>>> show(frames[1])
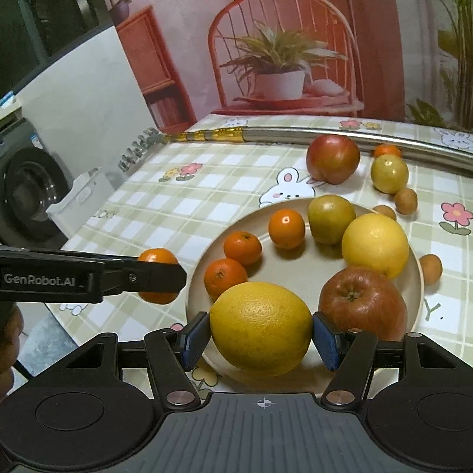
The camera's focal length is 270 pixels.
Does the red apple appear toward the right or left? right
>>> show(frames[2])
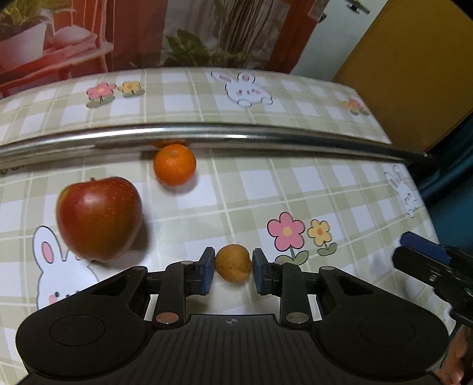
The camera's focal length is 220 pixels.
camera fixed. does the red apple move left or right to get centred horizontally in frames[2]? right
